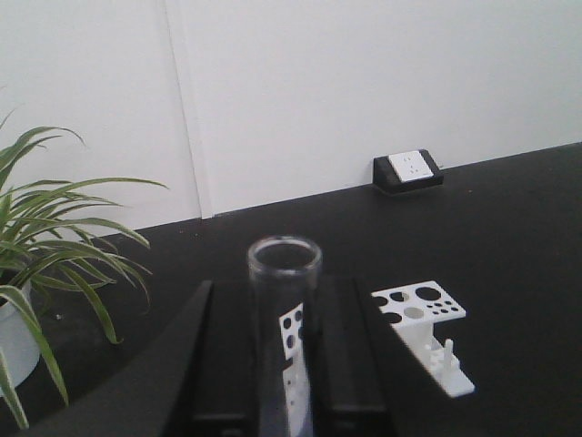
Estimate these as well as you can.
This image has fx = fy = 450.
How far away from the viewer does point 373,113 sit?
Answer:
107.2 centimetres
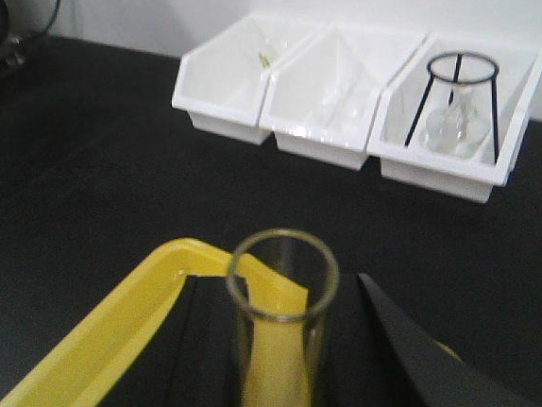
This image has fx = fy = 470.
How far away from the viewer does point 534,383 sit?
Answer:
39.8 centimetres
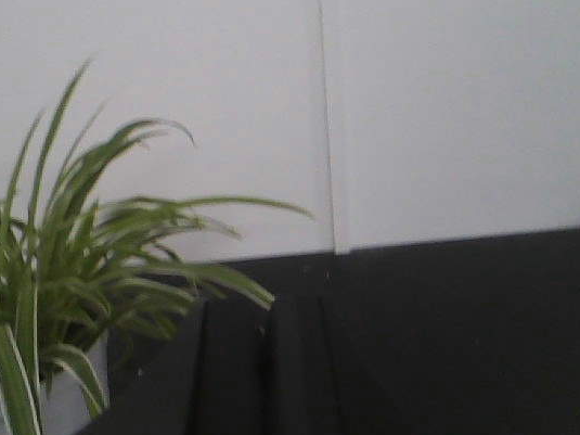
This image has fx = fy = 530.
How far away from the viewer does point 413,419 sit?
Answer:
52.8 centimetres
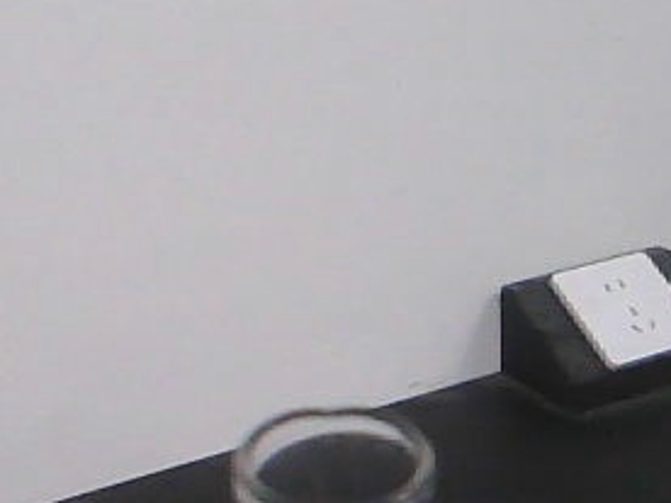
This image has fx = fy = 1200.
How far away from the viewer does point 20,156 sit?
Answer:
68.3 centimetres
